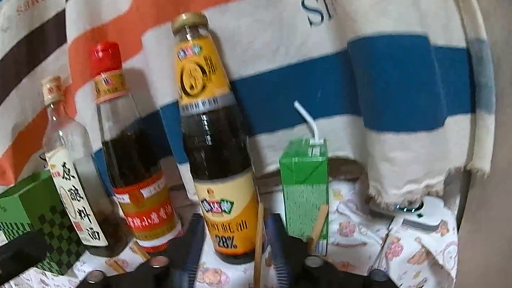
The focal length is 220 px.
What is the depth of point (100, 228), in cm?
23.8
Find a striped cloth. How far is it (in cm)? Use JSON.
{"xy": [357, 21], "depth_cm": 10.5}
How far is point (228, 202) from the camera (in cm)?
18.9
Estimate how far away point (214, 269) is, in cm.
21.4
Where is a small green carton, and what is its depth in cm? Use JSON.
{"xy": [303, 162], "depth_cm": 17.4}
